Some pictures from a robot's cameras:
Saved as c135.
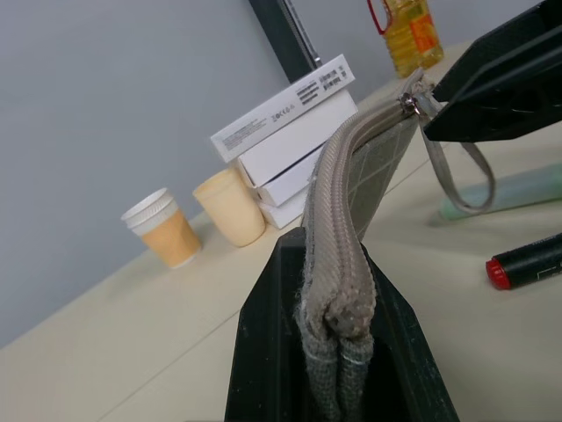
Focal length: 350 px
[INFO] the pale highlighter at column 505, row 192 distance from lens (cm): 23.7
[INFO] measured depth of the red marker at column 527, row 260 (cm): 17.9
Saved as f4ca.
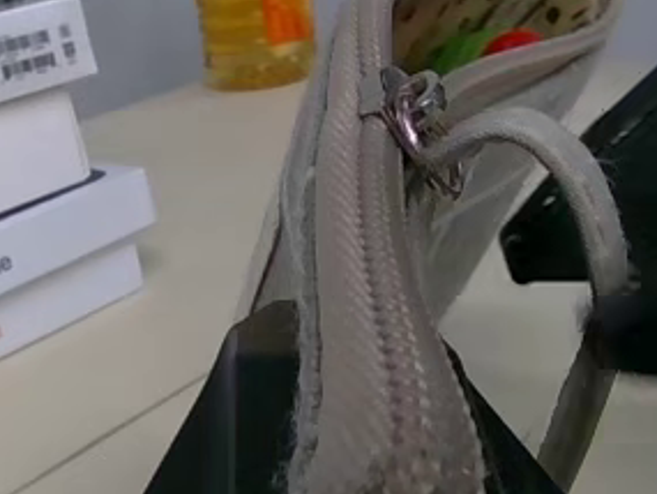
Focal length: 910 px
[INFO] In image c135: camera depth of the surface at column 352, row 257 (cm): 6.1
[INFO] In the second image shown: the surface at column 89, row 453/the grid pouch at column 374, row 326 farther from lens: surface at column 89, row 453
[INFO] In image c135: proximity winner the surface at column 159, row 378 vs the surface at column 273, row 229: surface at column 159, row 378
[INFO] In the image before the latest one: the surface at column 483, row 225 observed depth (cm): 23.5
